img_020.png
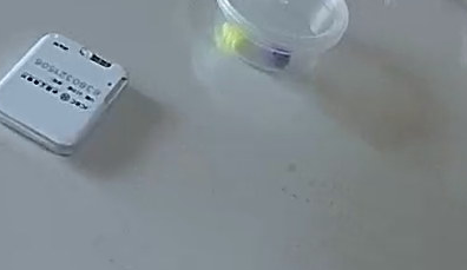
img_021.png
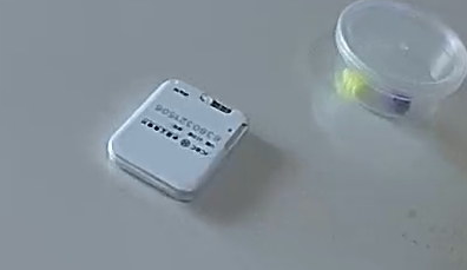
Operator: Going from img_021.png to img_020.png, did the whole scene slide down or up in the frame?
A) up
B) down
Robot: A
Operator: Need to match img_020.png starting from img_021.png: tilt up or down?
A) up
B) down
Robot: B
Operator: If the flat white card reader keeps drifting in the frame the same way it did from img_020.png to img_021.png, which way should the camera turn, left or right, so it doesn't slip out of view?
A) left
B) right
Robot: B
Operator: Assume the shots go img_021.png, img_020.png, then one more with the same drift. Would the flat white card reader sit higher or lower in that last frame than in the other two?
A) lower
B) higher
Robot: B
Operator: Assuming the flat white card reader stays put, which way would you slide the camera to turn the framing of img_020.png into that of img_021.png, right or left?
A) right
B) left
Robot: B
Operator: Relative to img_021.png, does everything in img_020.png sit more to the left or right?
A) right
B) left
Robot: B
